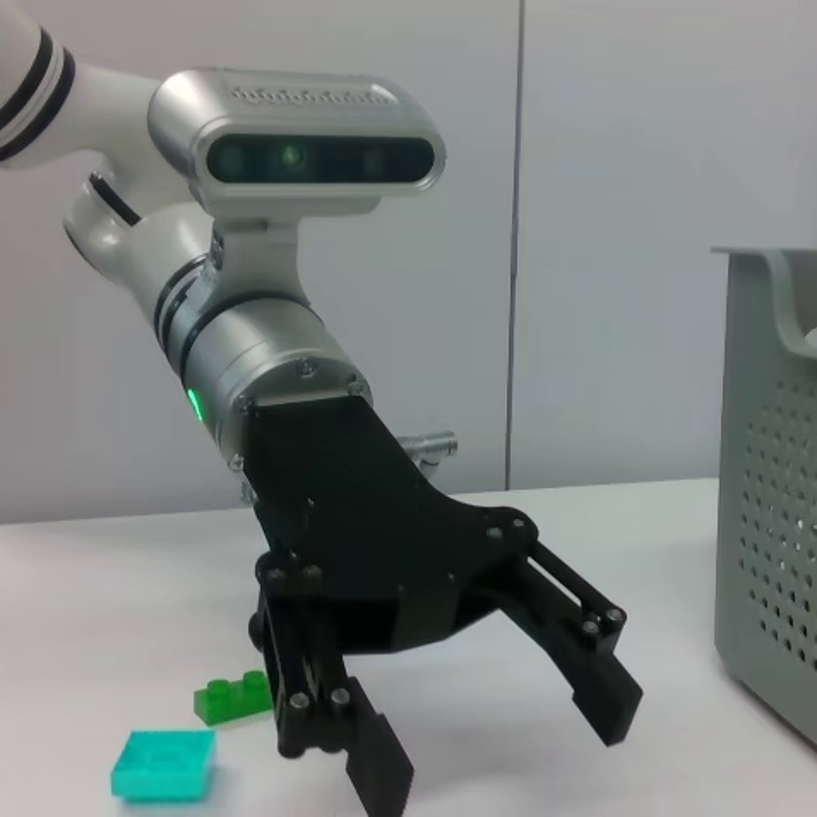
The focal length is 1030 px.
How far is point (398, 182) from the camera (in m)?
0.371
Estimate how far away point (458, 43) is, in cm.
77.6
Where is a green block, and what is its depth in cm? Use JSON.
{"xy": [226, 701], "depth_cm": 43.6}
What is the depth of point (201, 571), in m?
0.607
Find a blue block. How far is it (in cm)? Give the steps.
Pixel: (161, 766)
Opposite edges: (115, 765), (211, 765)
Size in pixels = 211 − 115 = 96 px
Actual size ≈ 3.4 cm
Depth = focal length × actual size / size in pixels = 1030 × 3.4 / 96 = 36.5 cm
